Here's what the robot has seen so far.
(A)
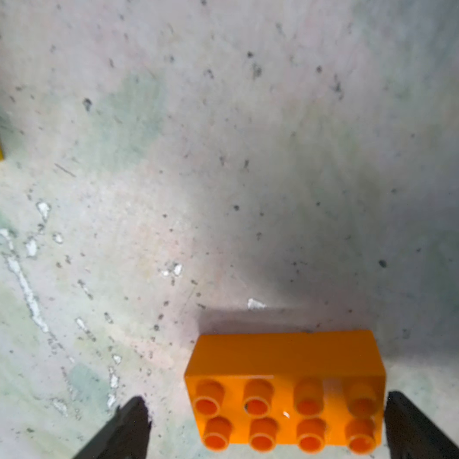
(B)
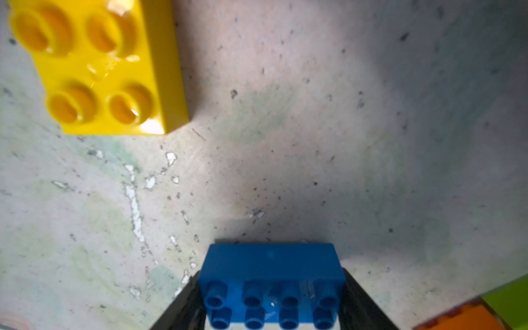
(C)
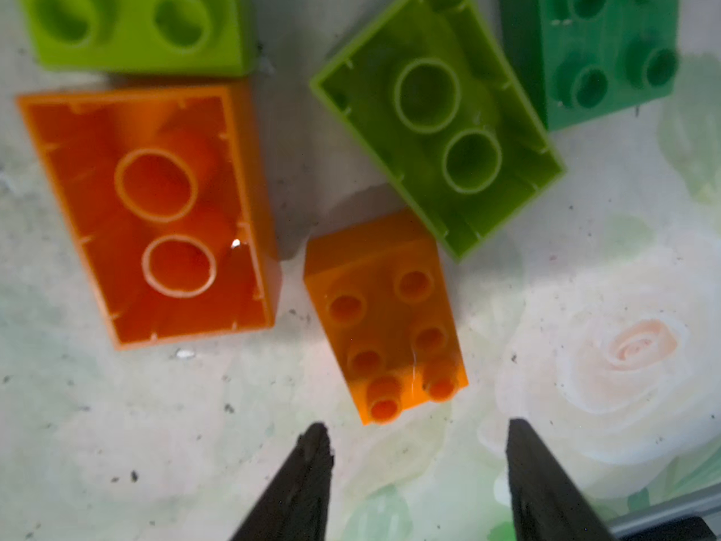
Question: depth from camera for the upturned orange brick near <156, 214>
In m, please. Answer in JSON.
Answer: {"answer_m": 0.072}

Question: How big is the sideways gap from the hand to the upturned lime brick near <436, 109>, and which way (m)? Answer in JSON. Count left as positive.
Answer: {"left_m": -0.005}

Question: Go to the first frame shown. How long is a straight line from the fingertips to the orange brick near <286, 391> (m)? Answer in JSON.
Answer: {"answer_m": 0.010}

